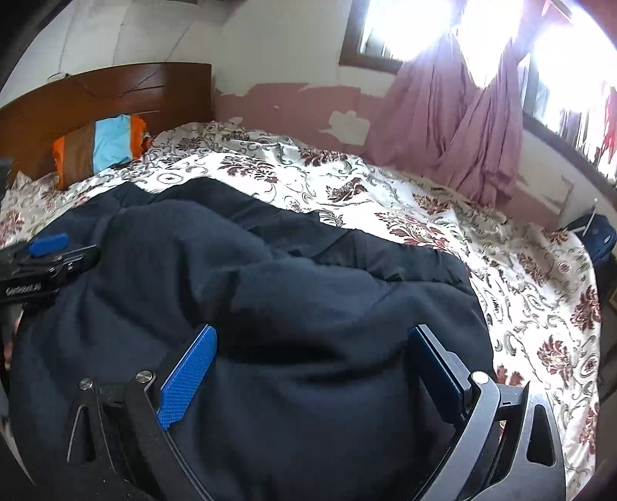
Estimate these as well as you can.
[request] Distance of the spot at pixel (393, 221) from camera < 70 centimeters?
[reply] yes
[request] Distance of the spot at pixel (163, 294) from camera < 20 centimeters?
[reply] yes
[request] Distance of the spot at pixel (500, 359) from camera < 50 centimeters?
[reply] yes
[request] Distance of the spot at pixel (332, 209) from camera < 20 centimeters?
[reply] no
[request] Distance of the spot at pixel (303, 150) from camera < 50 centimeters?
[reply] no
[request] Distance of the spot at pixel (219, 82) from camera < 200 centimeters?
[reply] yes
